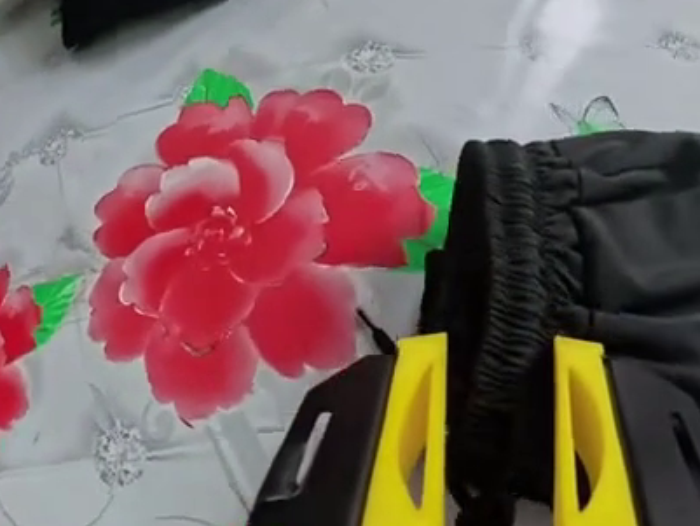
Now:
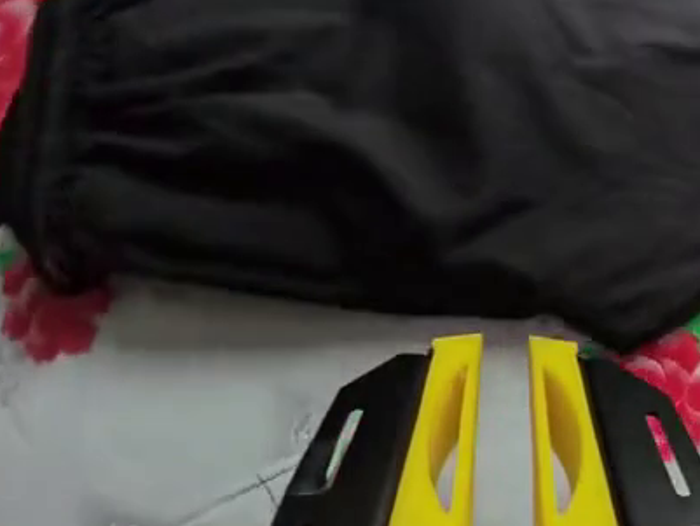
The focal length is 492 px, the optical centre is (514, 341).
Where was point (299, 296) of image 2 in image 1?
out of view
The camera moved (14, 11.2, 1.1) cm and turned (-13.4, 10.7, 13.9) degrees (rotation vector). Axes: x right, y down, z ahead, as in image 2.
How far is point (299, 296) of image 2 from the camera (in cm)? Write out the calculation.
In image 1: out of view, so can't triangulate
Estimated depth ≈ 21.2 cm
